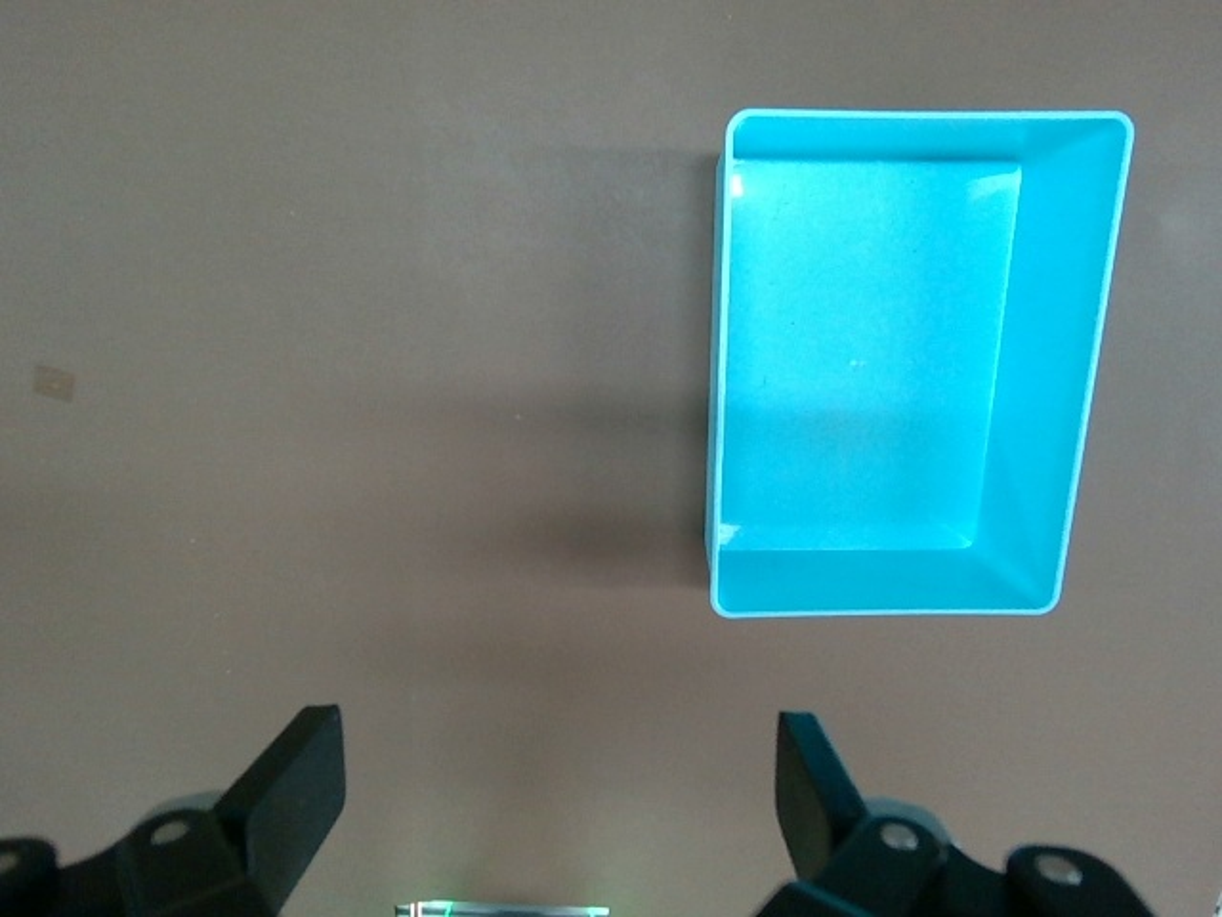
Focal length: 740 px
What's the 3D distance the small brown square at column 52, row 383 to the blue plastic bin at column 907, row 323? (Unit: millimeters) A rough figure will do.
653 mm.
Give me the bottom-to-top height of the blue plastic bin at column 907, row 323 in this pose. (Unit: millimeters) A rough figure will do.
92 mm.
